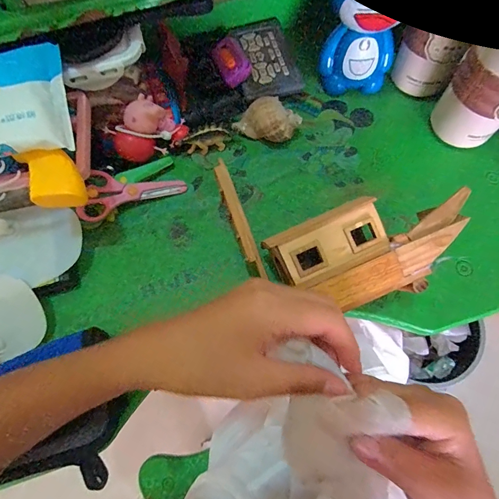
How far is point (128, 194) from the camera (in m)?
0.389
